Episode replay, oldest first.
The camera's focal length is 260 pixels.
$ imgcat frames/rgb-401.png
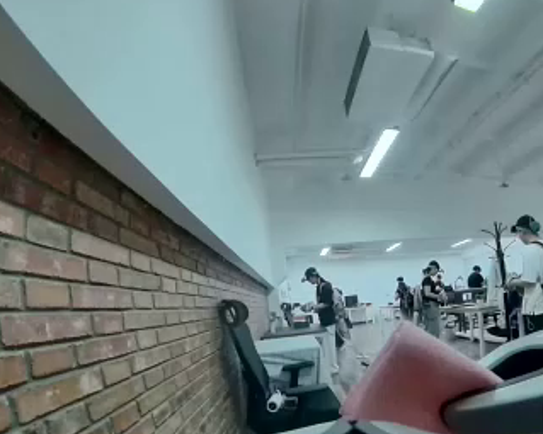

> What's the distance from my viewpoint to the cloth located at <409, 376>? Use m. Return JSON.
{"answer_m": 0.12}
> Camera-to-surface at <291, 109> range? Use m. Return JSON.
{"answer_m": 3.00}
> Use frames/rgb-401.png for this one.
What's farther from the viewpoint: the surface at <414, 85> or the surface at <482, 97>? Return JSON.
{"answer": "surface at <482, 97>"}
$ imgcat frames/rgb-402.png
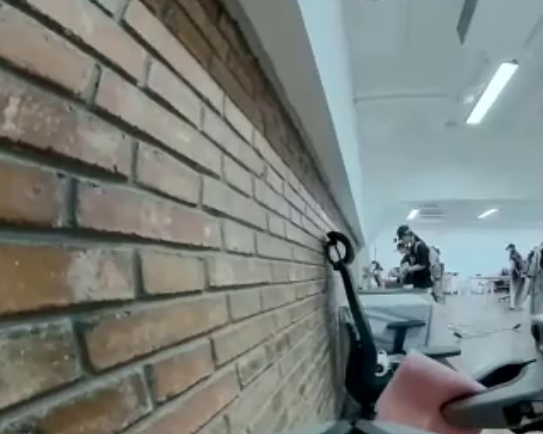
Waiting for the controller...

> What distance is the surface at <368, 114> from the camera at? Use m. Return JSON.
{"answer_m": 3.25}
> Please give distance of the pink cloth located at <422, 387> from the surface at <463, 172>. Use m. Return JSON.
{"answer_m": 4.26}
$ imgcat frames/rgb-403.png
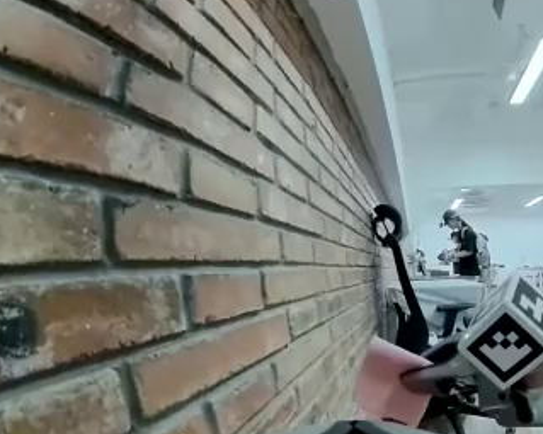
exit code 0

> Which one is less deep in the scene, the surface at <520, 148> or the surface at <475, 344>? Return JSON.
{"answer": "surface at <475, 344>"}
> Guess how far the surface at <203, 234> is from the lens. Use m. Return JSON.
{"answer_m": 0.26}
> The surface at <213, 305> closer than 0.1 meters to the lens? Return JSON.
{"answer": false}
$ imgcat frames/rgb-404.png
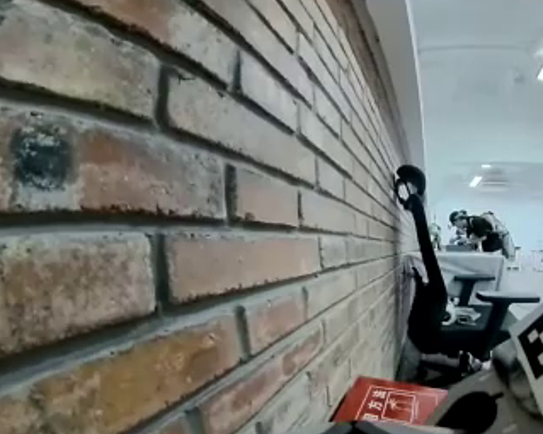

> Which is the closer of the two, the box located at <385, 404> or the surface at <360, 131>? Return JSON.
{"answer": "box located at <385, 404>"}
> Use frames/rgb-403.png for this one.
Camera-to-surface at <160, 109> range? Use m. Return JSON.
{"answer_m": 0.24}
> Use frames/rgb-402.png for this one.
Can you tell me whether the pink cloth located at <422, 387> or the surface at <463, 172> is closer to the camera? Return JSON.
{"answer": "pink cloth located at <422, 387>"}
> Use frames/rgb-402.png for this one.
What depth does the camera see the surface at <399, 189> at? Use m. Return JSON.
{"answer_m": 3.79}
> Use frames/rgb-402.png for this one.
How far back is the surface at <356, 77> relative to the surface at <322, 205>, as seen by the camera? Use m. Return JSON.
{"answer_m": 1.48}
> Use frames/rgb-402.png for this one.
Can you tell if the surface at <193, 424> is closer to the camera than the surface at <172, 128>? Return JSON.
{"answer": true}
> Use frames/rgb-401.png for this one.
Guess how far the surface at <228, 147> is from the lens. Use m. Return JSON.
{"answer_m": 1.74}
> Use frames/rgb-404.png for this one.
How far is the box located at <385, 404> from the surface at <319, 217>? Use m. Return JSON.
{"answer_m": 0.32}
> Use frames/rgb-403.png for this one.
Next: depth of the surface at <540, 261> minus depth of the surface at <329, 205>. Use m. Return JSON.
{"answer_m": 2.58}
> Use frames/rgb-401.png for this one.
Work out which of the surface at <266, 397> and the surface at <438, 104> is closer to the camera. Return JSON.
{"answer": "surface at <266, 397>"}
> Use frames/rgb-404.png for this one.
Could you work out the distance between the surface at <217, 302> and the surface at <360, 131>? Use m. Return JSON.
{"answer_m": 0.58}
